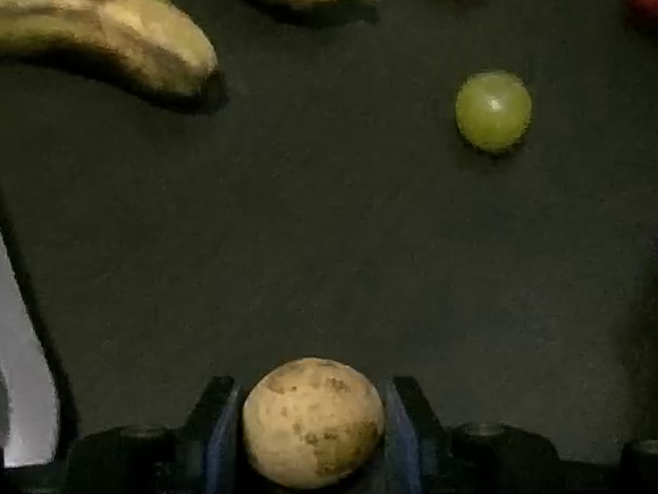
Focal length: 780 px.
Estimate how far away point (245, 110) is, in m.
0.269
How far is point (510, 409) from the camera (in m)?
0.197
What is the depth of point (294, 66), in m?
0.288
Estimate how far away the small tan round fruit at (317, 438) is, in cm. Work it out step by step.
Physical size ≈ 2.7 cm
Edges: (298, 360), (329, 485)
Size in the image = √((329 − 298)² + (485 − 360)²) = 129 px
Distance from the camera = focal length × physical size ÷ size in the image = 780 × 2.7 ÷ 129 = 16.3 cm
